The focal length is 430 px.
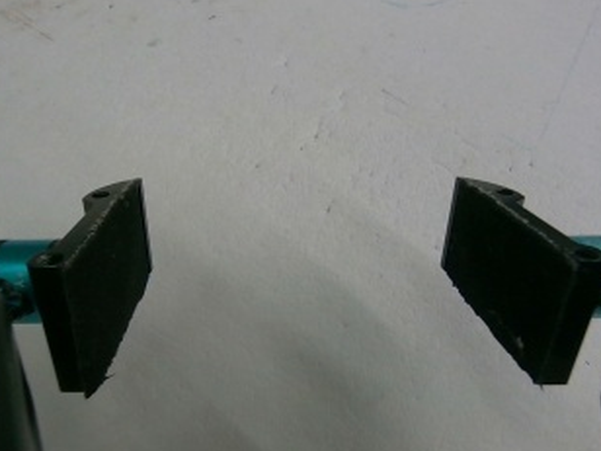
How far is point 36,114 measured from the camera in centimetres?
13.9

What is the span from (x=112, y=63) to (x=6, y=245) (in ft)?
0.350

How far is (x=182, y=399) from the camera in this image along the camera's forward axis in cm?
10.4

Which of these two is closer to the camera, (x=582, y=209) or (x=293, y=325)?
(x=293, y=325)

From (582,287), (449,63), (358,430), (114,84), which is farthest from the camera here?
(449,63)

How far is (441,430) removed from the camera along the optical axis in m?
0.113

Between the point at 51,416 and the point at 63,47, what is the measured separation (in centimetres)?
13.6

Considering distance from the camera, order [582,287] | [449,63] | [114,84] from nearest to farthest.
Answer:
[582,287] → [114,84] → [449,63]

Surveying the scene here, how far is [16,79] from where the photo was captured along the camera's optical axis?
14.6 centimetres

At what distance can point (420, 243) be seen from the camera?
0.473 ft

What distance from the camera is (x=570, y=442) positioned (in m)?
0.119

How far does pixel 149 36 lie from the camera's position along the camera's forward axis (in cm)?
17.2

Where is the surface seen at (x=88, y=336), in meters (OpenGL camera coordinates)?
(-0.037, -0.020, -0.072)

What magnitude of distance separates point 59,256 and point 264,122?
0.346 ft

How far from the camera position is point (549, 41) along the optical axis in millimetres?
231

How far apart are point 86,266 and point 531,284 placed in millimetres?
82

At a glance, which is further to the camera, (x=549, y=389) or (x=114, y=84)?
(x=114, y=84)

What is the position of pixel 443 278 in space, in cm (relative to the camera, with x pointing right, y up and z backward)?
(4.5, -1.7, -13.9)

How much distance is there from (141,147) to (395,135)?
0.315ft

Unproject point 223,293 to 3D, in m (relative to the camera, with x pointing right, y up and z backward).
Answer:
(-0.022, -0.020, -0.120)

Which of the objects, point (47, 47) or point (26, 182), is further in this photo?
point (47, 47)

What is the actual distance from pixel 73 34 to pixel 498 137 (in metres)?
0.179

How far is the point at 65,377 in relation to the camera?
0.069 meters
